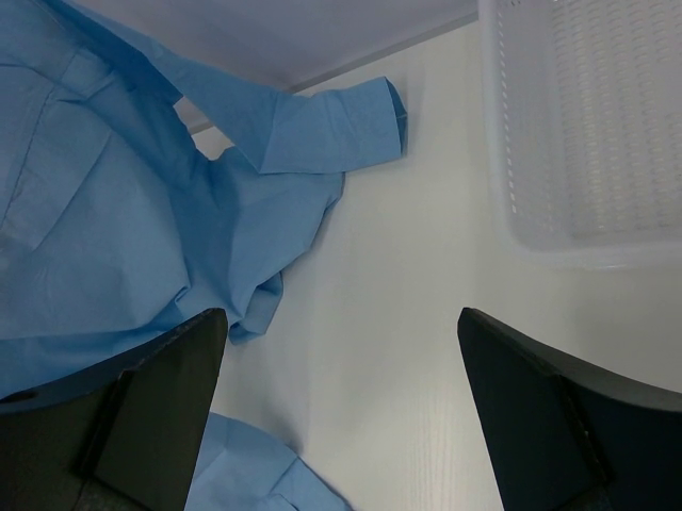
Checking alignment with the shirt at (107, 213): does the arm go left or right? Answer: left
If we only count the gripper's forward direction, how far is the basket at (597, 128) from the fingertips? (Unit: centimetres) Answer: 26.6
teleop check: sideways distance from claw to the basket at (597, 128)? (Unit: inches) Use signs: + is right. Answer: 9.5
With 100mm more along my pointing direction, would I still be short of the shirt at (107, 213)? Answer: yes
